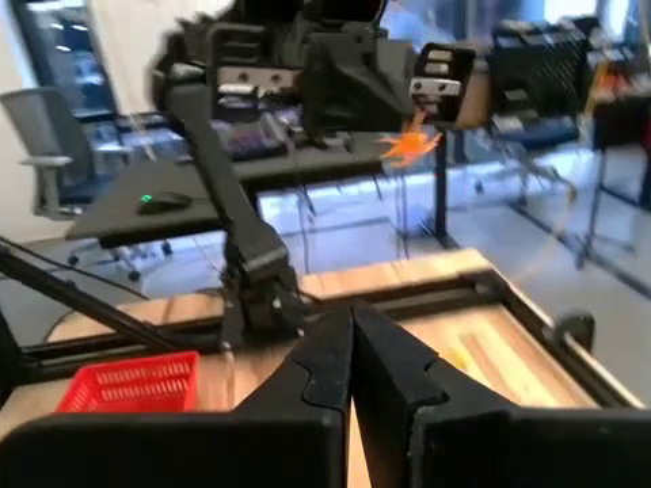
Relative to the camera, the spot at [296, 138] sits at a depth of 1.15 metres.
The depth of the spot at [646, 358] is 1.73 metres.
Relative to the camera, the spot at [319, 233] sits at a depth of 2.98 metres.
Of the spot at [49, 134] and the spot at [269, 241], the camera is farther from the spot at [49, 134].
